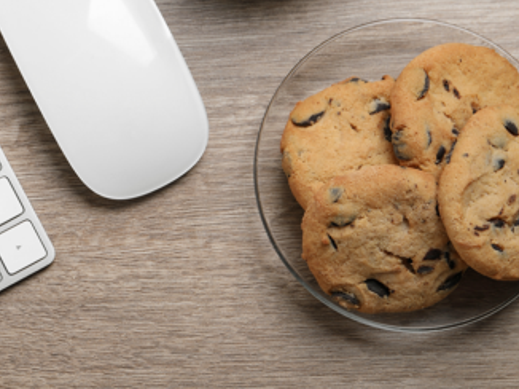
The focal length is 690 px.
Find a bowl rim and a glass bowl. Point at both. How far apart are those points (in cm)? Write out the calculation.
Bowl rim: at (266, 222), depth ≈ 26.6 cm
Glass bowl: at (373, 64), depth ≈ 27.8 cm
Difference in the image plane ≈ 7.7 cm
Depth difference = 27.8 - 26.6 = 1.2 cm
Total distance = sqrt(difference in the image plane^2 + depth difference^2) = sqrt(7.7^2 + 1.2^2) = 7.8 cm
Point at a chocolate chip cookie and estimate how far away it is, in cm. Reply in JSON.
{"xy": [508, 193], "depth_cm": 24.0}
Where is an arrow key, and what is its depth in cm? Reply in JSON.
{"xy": [19, 247], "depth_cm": 26.4}
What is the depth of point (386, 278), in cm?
24.8
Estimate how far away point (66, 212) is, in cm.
27.6
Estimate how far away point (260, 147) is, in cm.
27.1
